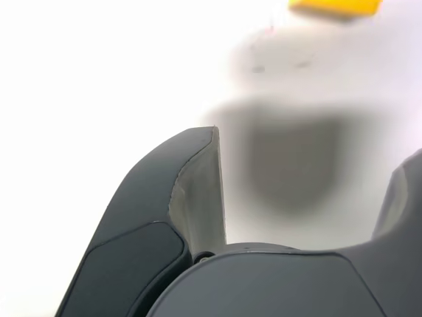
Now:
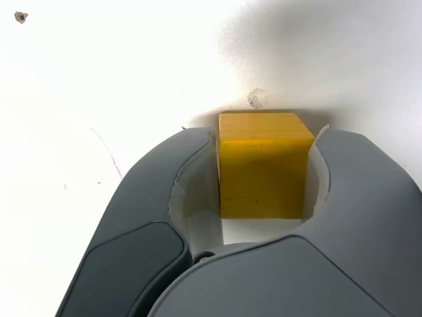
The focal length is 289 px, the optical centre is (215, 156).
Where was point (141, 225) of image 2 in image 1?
on the gripper
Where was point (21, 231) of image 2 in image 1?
[65, 68]
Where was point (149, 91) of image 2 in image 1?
out of view
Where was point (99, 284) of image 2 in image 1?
on the gripper
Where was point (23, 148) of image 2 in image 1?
out of view
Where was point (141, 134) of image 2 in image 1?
out of view
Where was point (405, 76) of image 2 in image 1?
out of view
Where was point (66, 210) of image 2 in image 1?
[117, 48]
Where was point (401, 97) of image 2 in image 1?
out of view
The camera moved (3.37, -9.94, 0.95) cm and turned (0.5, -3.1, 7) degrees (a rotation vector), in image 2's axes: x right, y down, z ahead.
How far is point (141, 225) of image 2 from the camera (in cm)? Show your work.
In image 1: it moves with the camera, so can't triangulate
Depth ≈ 7.4 cm
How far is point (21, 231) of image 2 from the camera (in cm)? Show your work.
In image 1: (65, 68)
Lens distortion: small
Without the rotation = (65, 68) rotated by (-0.5, 3.1, -7) degrees = (76, 90)
Shift in y = 90 - 231 = -141 px
Pixels from centre = 90 - 156 = -66 px
Depth = (focal length × move down - pixels from centre × move ahead) / shift = (289 × (-9.94) - (-66) × 0.95) / (-141) = (-2872.66 - (-62.7)) / (-141) = -2809.96 / (-141) = 19.9 cm
